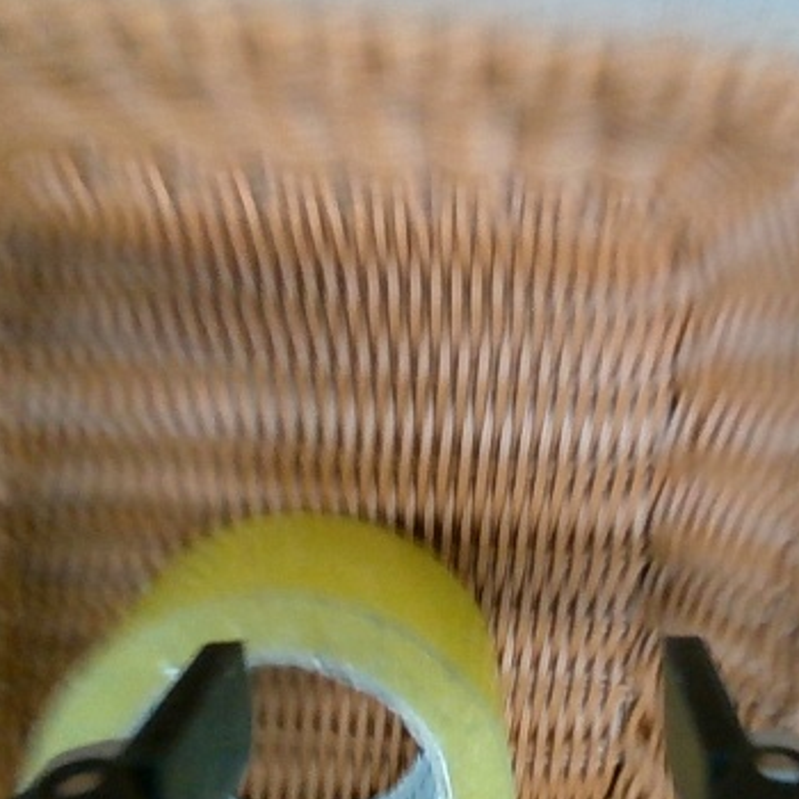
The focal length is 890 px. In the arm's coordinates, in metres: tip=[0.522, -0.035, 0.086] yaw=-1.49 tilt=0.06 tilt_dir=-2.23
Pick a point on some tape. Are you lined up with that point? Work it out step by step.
Tape: pixel (336, 596)
Where the gripper would land: (457, 515)
Gap right in the picture: about -0.027 m
Gap up in the picture: about -0.001 m
Picture right, in the arm's axes = (cos(yaw), sin(yaw)) = (cos(-1.49), sin(-1.49)) = (0.081, -0.997)
Picture up, in the arm's axes = (-sin(yaw), cos(yaw)) = (0.997, 0.081)
Move = gap right * picture right + gap up * picture up = -0.027 * (0.081, -0.997) + (-0.001) * (0.997, 0.081) = (-0.003, 0.027) m
Target = tip + move = (0.522, -0.035) + (-0.003, 0.027) = (0.519, -0.008) m
Length of the move = sqrt((-0.003)^2 + 0.027^2) = 0.027 m
Lined up (within 0.02 m)? 0.027 >= 0.02, so no
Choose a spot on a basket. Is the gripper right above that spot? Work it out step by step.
Basket: pixel (154, 263)
Where the gripper would land: (457, 515)
Gap right in the picture: about -0.077 m
Gap up in the picture: about 0.071 m
Picture right, in the arm's axes = (cos(yaw), sin(yaw)) = (cos(-1.49), sin(-1.49)) = (0.081, -0.997)
Picture up, in the arm's axes = (-sin(yaw), cos(yaw)) = (0.997, 0.081)
Move = gap right * picture right + gap up * picture up = -0.077 * (0.081, -0.997) + 0.071 * (0.997, 0.081) = (0.065, 0.083) m
Target = tip + move = (0.522, -0.035) + (0.065, 0.083) = (0.587, 0.048) m
Length of the move = sqrt(0.065^2 + 0.083^2) = 0.105 m
Lined up (within 0.02 m)? 0.105 >= 0.02, so no
